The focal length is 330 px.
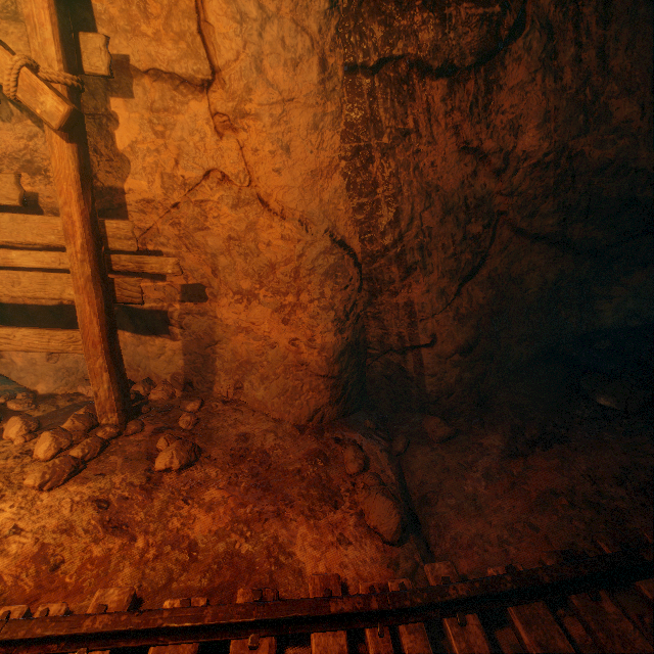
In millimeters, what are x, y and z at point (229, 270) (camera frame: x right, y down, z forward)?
(-1039, -604, 3482)

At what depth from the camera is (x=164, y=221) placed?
3.28m

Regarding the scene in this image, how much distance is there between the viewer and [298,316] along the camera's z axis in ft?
11.4

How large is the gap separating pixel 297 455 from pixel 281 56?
3464 mm

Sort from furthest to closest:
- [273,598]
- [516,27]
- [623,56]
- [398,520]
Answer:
[623,56], [516,27], [398,520], [273,598]

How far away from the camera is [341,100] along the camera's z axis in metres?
2.85

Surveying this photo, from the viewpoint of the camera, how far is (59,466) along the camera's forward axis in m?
2.58

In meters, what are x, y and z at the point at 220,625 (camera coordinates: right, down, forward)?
(-0.58, 1.63, 1.78)

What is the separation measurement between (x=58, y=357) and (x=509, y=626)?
4883 mm

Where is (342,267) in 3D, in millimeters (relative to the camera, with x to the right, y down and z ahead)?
(160, -603, 3299)

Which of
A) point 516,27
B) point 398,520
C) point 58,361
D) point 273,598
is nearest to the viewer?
point 273,598

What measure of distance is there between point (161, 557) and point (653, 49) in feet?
18.5

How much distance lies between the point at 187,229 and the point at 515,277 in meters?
3.60

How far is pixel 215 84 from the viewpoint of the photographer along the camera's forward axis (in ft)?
8.98

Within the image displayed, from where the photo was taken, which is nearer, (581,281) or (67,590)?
(67,590)

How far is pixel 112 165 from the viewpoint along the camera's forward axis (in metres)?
3.06

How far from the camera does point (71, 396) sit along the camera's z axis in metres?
3.91

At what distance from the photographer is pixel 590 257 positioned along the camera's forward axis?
12.5ft

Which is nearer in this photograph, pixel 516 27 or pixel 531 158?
pixel 516 27

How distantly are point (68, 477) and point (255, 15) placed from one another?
12.7ft

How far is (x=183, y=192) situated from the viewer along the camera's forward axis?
10.2 ft

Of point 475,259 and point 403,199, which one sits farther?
point 475,259

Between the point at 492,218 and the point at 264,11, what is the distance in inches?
105
